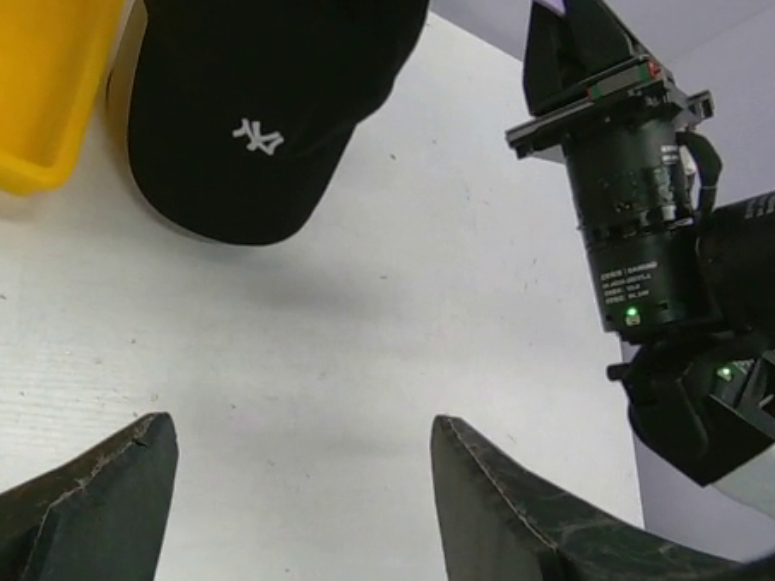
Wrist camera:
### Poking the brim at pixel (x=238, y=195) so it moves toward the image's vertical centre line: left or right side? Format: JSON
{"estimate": "left"}

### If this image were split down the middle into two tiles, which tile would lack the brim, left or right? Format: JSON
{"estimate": "right"}

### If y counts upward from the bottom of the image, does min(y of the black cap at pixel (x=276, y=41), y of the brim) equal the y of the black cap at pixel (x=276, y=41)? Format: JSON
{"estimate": "no"}

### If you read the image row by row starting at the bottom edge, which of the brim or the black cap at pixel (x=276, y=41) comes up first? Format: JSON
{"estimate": "the brim"}

